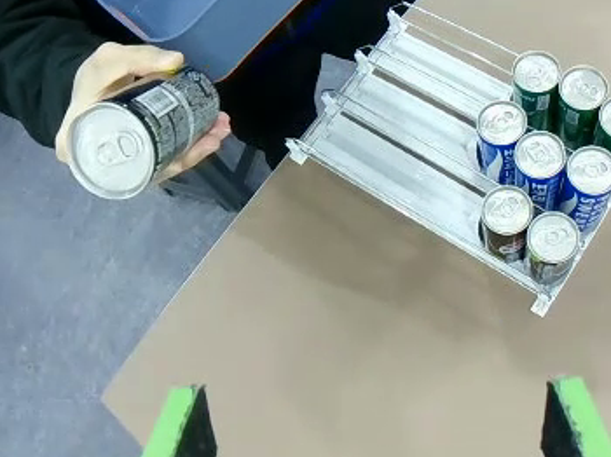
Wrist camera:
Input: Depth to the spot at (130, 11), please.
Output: 66.6 centimetres
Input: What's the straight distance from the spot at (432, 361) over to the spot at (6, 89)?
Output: 56.1 centimetres
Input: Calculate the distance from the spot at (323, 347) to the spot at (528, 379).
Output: 24.1 centimetres
